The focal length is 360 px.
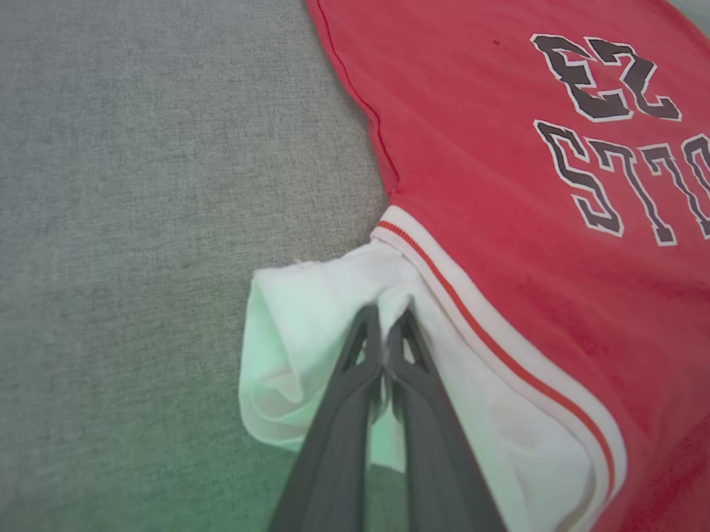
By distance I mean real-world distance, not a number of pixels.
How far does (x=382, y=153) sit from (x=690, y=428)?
17.0cm

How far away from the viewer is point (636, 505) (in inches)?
4.45

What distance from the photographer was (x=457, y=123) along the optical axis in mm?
178

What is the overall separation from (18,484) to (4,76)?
0.557 feet

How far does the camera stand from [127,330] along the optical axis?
12.4 centimetres

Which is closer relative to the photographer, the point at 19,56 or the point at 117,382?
the point at 117,382

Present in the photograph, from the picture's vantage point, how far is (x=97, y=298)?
127mm

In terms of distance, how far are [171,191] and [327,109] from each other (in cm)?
7.7

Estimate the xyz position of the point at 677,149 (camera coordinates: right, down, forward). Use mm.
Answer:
(191, -70, 195)

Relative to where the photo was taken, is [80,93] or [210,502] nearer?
[210,502]

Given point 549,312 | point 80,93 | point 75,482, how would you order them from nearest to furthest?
point 75,482 < point 549,312 < point 80,93

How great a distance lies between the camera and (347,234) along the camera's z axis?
0.146 meters

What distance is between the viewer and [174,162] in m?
0.152

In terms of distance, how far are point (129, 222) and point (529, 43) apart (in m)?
0.240

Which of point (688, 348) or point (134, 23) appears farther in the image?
point (134, 23)

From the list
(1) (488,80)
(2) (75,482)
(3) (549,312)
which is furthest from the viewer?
(1) (488,80)

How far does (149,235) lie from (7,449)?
7.7 cm

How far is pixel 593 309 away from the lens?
0.133 metres

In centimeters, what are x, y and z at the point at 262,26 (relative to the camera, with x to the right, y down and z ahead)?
(-4.9, -12.7, 20.0)

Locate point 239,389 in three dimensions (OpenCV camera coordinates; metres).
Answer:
(-0.036, 0.039, 0.116)

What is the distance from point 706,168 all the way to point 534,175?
126 mm

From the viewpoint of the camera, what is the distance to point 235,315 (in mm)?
129

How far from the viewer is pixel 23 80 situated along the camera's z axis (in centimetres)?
16.7
